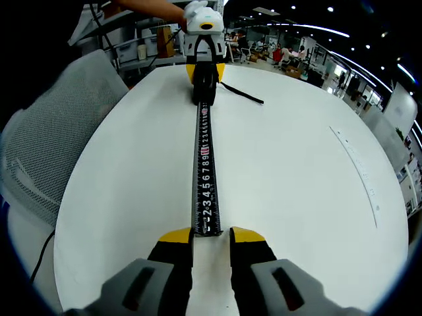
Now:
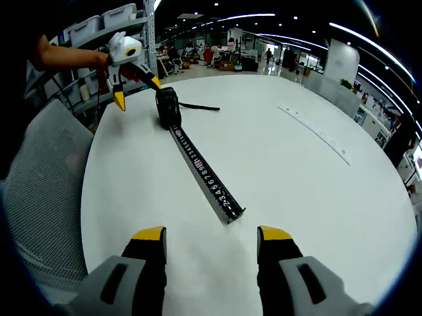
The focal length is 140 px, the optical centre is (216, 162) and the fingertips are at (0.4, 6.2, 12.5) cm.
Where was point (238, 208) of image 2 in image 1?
[217, 226]
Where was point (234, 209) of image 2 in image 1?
[212, 223]
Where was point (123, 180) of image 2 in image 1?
[129, 141]
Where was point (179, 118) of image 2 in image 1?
[213, 96]
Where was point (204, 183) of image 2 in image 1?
[197, 176]
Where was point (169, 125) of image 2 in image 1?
[199, 100]
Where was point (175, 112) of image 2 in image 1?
[209, 88]
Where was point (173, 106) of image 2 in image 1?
[207, 81]
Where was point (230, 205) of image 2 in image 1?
[210, 217]
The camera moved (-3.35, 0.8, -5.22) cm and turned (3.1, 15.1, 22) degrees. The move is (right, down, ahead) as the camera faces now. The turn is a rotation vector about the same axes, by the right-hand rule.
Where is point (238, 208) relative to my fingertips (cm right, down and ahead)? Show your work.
Same point in image 1: (217, 226)
Lens distortion: small
With the camera's turn undone = (217, 226) rotated by (-3.1, -15.1, -22) degrees = (207, 238)
Disparity in x = 207 - 238 = -31 px
Pixels from centre = 207 - 216 = -9 px
Depth = (focal length × move right - pixels from centre × move ahead) / disparity = (140 × (-3.35) - (-9) × (-5.22)) / (-31) = (-469 - 46.98) / (-31) = -515.98 / (-31) = 16.6 cm
Right of the camera ≈ 2.7 cm
Down from the camera ≈ 5.7 cm
Offset = (right, down, depth) - fingertips = (2.7, 5.7, 16.6) - (0.4, 6.2, 12.5) = (2.3, -0.5, 4.1) cm
Between the fingers? no
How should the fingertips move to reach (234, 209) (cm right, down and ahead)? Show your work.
Same point in image 1: (212, 223)
Lens distortion: small
With the camera's turn undone = (212, 223) rotated by (-3.1, -15.1, -22) degrees = (201, 238)
Disparity in x = 201 - 234 = -33 px
Pixels from centre = 201 - 216 = -15 px
Depth = (focal length × move right - pixels from centre × move ahead) / disparity = (140 × (-3.35) - (-15) × (-5.22)) / (-33) = (-469 - 78.3) / (-33) = -547.3 / (-33) = 16.6 cm
Right of the camera ≈ 2.2 cm
Down from the camera ≈ 5.8 cm
Offset = (right, down, depth) - fingertips = (2.2, 5.8, 16.6) - (0.4, 6.2, 12.5) = (1.8, -0.4, 4.1) cm
Between the fingers? no
